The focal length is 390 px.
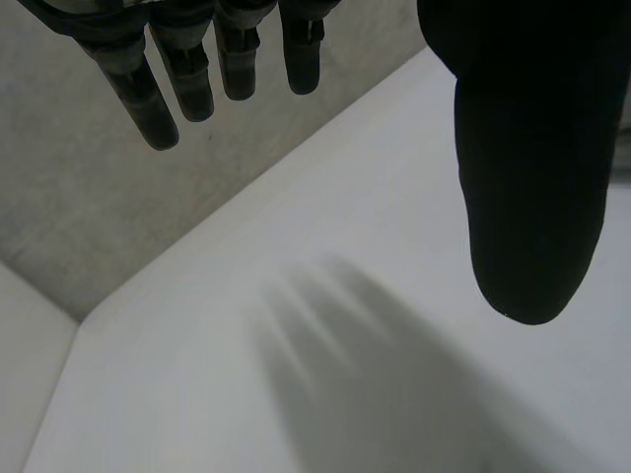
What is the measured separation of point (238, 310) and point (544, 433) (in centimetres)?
25.5

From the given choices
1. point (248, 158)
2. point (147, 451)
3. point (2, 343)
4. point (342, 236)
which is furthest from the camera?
point (248, 158)

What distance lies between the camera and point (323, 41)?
26.14 inches

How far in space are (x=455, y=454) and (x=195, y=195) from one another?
586 mm

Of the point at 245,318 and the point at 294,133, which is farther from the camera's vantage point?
the point at 294,133

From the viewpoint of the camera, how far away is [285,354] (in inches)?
10.25

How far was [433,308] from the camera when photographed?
218 mm

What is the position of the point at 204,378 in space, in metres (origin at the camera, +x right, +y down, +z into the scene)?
(-0.085, 0.105, 0.292)

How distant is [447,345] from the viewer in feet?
0.635

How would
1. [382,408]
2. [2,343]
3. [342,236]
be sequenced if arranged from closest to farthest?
[382,408] < [342,236] < [2,343]

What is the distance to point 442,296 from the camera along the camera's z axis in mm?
221

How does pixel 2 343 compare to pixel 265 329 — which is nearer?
pixel 265 329

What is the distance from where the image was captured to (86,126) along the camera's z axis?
57.1 cm

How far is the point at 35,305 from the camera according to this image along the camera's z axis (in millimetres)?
559

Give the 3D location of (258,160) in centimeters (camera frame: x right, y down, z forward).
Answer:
(-10.1, -13.9, 67.6)

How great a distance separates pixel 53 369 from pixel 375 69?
68.9 centimetres

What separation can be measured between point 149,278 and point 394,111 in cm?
43.3

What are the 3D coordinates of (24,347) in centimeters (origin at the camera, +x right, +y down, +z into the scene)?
(-36.3, 13.4, 47.6)

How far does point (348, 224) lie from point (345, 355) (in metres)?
0.149

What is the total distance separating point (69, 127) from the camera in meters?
0.564

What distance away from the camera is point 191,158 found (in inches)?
25.04

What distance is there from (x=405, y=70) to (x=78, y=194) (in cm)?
57.7

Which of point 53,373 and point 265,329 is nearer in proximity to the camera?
point 265,329
